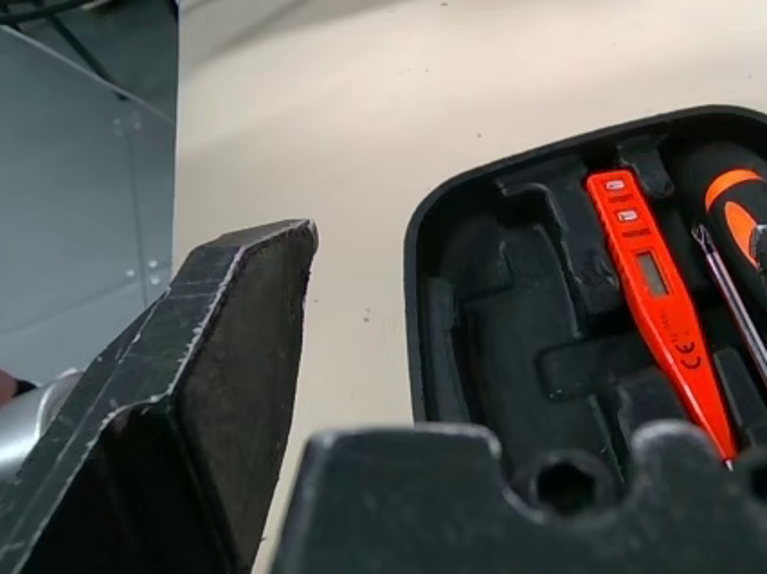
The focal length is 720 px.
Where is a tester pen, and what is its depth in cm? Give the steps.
Location: (656, 299)
Edge pixels: (636, 326), (692, 303)
Span in pixels = √((692 − 636)² + (326 − 303)²) = 61 px
Real span ≈ 1.8 cm
Distance from the camera = focal length × real span ÷ span in pixels = 720 × 1.8 ÷ 61 = 21.2 cm
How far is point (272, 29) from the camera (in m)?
0.378
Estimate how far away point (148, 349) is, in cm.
6.2
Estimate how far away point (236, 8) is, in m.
0.397
